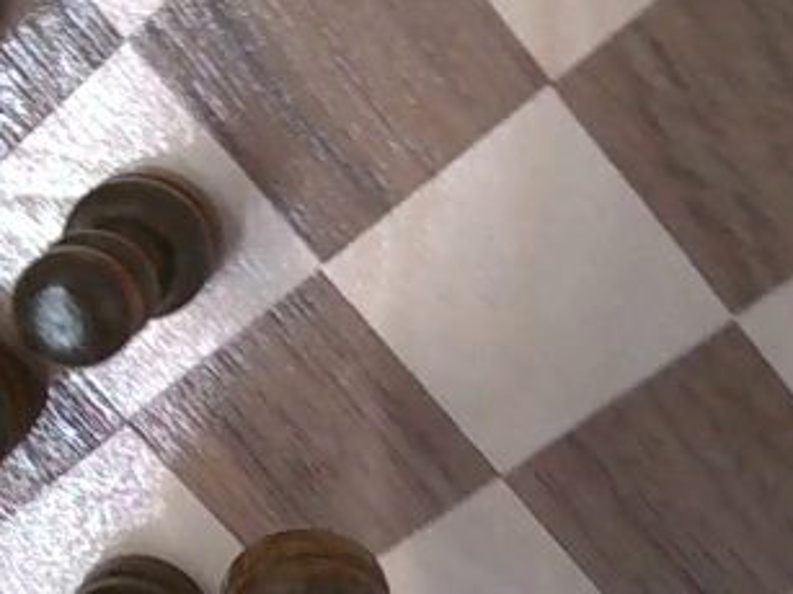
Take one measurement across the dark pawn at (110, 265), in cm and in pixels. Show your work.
Physical size ≈ 1.2 cm
Endpoints: (68, 223), (160, 315)
Size in pixels = √((160 - 68)² + (315 - 223)²) = 130 px
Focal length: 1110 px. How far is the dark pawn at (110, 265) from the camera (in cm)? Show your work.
Depth = focal length × physical size / size in pixels = 1110 × 1.2 / 130 = 10.2 cm
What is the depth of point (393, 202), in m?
0.114
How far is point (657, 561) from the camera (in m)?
0.123
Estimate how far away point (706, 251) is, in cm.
11.1
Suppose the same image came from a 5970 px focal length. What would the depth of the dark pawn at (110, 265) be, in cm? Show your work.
Depth = focal length × physical size / size in pixels = 5970 × 1.2 / 130 = 55.1 cm
